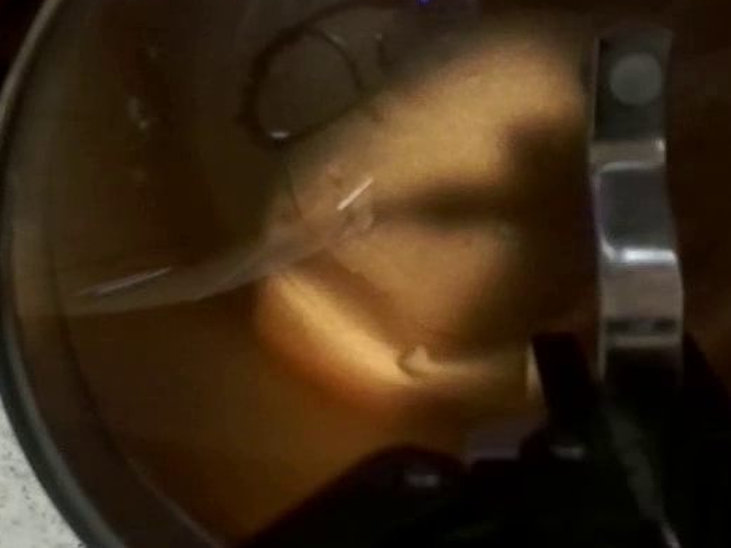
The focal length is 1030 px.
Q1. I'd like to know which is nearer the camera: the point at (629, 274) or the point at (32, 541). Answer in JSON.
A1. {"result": "point at (629, 274)"}

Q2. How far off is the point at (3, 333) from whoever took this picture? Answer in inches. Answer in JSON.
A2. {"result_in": 7.9}

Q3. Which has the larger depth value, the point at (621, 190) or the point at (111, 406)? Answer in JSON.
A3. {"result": "point at (111, 406)"}

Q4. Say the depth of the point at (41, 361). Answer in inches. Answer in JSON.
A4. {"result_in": 8.1}

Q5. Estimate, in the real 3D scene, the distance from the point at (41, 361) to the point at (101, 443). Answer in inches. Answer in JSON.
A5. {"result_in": 0.8}

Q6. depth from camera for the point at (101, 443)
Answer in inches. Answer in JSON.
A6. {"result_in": 8.4}

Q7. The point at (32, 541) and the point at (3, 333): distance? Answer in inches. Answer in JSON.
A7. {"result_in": 12.0}

